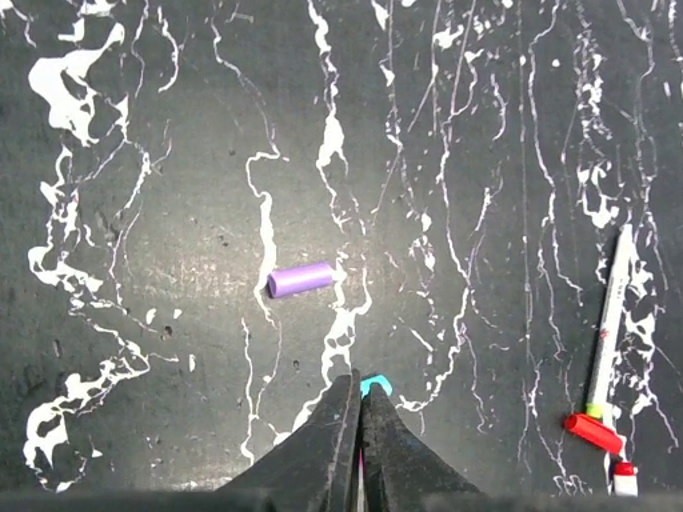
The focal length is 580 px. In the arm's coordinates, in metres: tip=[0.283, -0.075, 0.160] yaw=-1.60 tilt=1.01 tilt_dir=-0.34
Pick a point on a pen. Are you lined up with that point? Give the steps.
Pen: at (610, 324)
Spot straight below the gripper: (235, 373)
Gap right in the image ~ 0.236 m
Gap up in the image ~ 0.028 m
Image right, in the arm's axes = (cos(yaw), sin(yaw)) = (cos(-1.60), sin(-1.60)) = (-0.029, -1.000)
Image up, in the arm's axes = (-sin(yaw), cos(yaw)) = (1.000, -0.029)
Move = gap right * image right + gap up * image up = 0.236 * (-0.029, -1.000) + 0.028 * (1.000, -0.029) = (0.021, -0.237) m
Goal = tip + move = (0.283, -0.075) + (0.021, -0.237) = (0.304, -0.312) m
Length of the move = sqrt(0.021**2 + (-0.237)**2) = 0.238 m
Lined up (within 0.02 m)? 0.238 >= 0.02, so no
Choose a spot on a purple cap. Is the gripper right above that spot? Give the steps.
Purple cap: at (300, 280)
Spot straight below the gripper: (235, 373)
Gap right in the image ~ 0.030 m
Gap up in the image ~ 0.045 m
Image right, in the arm's axes = (cos(yaw), sin(yaw)) = (cos(-1.60), sin(-1.60)) = (-0.029, -1.000)
Image up, in the arm's axes = (-sin(yaw), cos(yaw)) = (1.000, -0.029)
Move = gap right * image right + gap up * image up = 0.030 * (-0.029, -1.000) + 0.045 * (1.000, -0.029) = (0.044, -0.031) m
Goal = tip + move = (0.283, -0.075) + (0.044, -0.031) = (0.327, -0.106) m
Length of the move = sqrt(0.044**2 + (-0.031)**2) = 0.054 m
Lined up (within 0.02 m)? 0.054 >= 0.02, so no
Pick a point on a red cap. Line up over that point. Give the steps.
Red cap: at (592, 431)
Spot straight below the gripper: (235, 373)
Gap right in the image ~ 0.219 m
Gap up in the image ~ -0.039 m
Image right, in the arm's axes = (cos(yaw), sin(yaw)) = (cos(-1.60), sin(-1.60)) = (-0.029, -1.000)
Image up, in the arm's axes = (-sin(yaw), cos(yaw)) = (1.000, -0.029)
Move = gap right * image right + gap up * image up = 0.219 * (-0.029, -1.000) + (-0.039) * (1.000, -0.029) = (-0.045, -0.218) m
Goal = tip + move = (0.283, -0.075) + (-0.045, -0.218) = (0.238, -0.293) m
Length of the move = sqrt((-0.045)**2 + (-0.218)**2) = 0.223 m
Lined up to begin with (within 0.02 m)? 0.223 >= 0.02, so no
